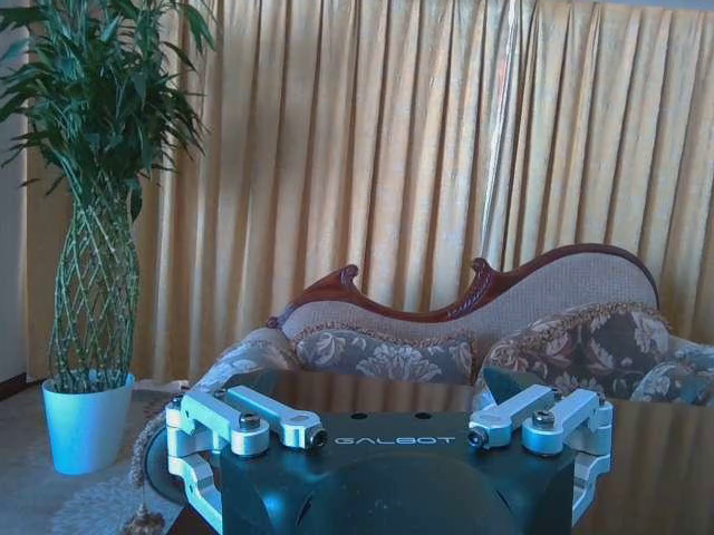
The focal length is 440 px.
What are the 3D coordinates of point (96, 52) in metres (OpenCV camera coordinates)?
(-0.932, -0.786, 1.549)

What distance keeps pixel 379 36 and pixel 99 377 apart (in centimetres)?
213.6

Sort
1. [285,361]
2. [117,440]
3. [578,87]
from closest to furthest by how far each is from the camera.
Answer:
[285,361] < [117,440] < [578,87]

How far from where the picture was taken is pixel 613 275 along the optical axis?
1.855m

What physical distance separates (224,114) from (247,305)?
105.6 cm

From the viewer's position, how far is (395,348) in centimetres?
168.2

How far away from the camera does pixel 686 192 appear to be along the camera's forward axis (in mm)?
2442

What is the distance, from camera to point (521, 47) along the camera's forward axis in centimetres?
233.6

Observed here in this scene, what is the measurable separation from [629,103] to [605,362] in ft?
5.202

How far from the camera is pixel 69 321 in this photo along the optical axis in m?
1.722

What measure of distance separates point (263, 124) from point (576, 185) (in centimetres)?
175.1

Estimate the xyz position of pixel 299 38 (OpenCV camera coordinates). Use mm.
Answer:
(-313, -1252, 2321)

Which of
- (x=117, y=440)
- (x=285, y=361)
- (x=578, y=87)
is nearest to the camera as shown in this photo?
(x=285, y=361)

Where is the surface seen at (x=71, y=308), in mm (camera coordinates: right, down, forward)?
(-1144, 139, 1741)

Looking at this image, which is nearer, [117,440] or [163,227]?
[117,440]

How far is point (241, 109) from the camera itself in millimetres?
2357

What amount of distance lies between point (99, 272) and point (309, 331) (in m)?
0.887

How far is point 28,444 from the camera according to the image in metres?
1.917

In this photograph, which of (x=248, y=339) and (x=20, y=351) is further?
(x=20, y=351)

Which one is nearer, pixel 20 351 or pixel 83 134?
pixel 83 134

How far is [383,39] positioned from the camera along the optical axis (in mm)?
2321

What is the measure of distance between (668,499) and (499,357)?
47.42 inches

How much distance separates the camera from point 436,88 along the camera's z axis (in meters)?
2.348
